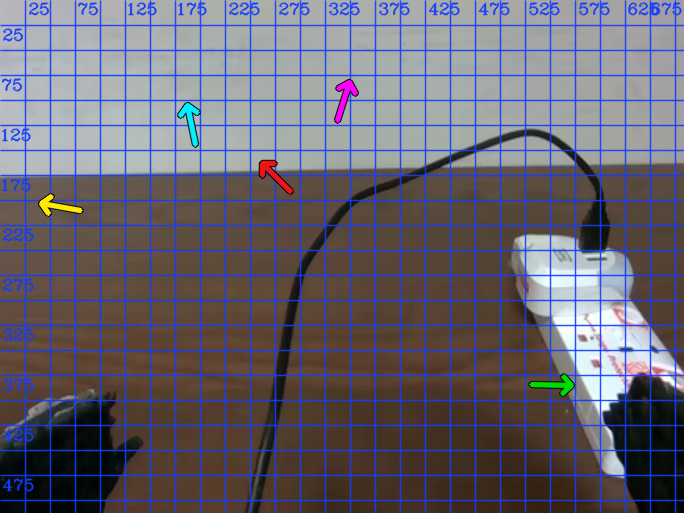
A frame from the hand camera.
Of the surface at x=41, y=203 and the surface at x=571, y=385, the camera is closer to the surface at x=571, y=385.
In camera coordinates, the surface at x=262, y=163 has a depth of 25 inches.
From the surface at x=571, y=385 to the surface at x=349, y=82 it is 16 inches.
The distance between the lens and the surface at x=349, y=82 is 23 inches.
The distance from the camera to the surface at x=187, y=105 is 24 inches.
